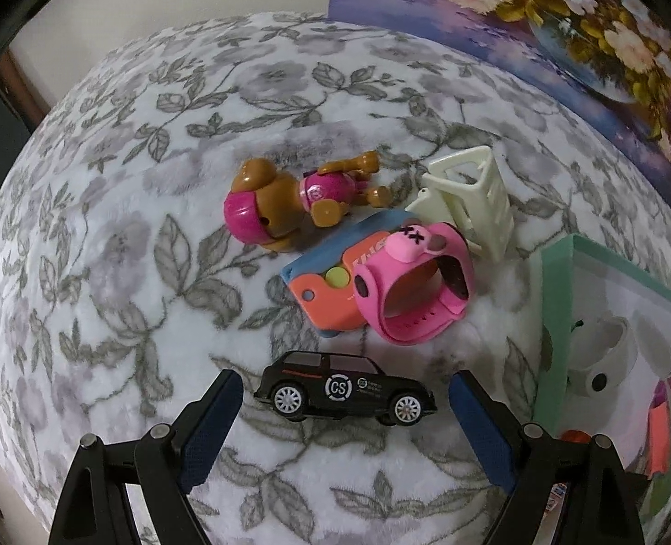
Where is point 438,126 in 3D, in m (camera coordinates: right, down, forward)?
(0.067, -0.099, 0.161)

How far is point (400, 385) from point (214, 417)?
6.8 cm

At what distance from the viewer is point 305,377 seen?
96 mm

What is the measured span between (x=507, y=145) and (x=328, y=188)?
14.5cm

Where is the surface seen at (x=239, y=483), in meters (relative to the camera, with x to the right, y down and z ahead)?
(-0.050, 0.104, 0.105)

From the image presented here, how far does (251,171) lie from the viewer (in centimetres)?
11.3

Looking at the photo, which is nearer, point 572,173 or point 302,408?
point 302,408

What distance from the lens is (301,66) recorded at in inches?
7.91

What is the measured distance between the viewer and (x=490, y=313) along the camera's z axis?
5.28 inches

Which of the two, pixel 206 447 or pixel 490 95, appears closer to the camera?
pixel 206 447

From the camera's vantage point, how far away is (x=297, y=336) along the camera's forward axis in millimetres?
130

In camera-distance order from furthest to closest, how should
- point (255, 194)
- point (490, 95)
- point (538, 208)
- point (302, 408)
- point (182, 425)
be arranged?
point (490, 95)
point (538, 208)
point (255, 194)
point (302, 408)
point (182, 425)

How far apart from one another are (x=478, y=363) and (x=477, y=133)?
0.498 feet

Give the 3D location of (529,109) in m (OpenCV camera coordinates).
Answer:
(0.189, -0.168, 0.195)

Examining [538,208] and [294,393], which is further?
[538,208]

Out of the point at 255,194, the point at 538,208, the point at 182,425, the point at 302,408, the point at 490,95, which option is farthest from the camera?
the point at 490,95

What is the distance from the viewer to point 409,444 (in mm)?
114

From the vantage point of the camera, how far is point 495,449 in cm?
6.2

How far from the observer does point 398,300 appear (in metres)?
0.12

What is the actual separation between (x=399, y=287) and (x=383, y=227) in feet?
0.10

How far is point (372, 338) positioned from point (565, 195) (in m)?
0.19

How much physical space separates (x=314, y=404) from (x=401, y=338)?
0.05m

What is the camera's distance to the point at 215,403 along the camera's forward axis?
3.24 inches
